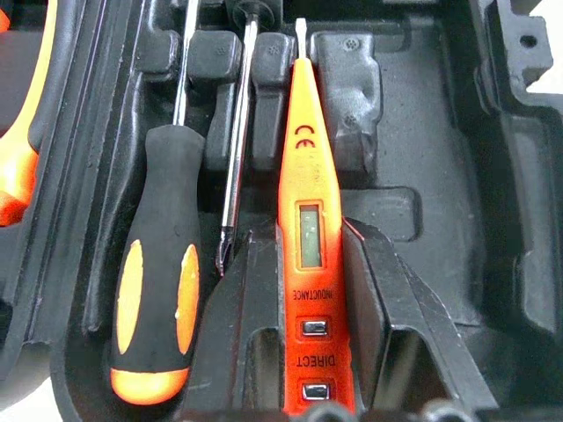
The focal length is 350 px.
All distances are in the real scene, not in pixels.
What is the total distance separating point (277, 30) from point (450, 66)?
0.064m

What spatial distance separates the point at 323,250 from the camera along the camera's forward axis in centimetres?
8.6

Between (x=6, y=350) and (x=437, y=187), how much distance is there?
0.135 meters

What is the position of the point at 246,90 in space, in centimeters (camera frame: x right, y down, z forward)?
(-1.1, -3.9, 11.1)

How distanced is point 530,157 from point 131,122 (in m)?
0.120

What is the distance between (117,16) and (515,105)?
0.128m

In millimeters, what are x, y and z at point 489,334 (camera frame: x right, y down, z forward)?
(63, 37, 104)

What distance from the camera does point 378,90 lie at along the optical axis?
10.7 centimetres

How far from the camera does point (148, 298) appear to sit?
92 millimetres

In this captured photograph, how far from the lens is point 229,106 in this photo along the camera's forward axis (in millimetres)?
110

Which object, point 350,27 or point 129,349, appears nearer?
point 129,349

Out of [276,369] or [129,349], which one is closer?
[276,369]

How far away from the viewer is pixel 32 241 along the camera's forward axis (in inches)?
3.71

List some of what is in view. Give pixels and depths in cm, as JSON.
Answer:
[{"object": "black-and-orange screwdriver", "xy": [159, 300], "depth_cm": 9.1}, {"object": "slim red tester screwdriver", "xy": [308, 221], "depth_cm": 8.8}]

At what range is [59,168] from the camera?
3.90 inches

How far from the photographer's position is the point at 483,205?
0.111 metres

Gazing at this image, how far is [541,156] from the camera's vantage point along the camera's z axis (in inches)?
3.89
